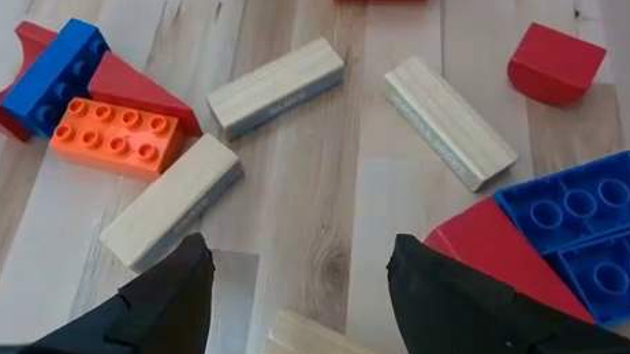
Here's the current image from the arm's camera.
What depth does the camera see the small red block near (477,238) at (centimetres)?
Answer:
18.0 centimetres
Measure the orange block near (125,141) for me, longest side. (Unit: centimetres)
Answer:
6.5 centimetres
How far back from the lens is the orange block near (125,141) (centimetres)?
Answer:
22.6 centimetres
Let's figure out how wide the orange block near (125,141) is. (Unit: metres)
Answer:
0.034 metres
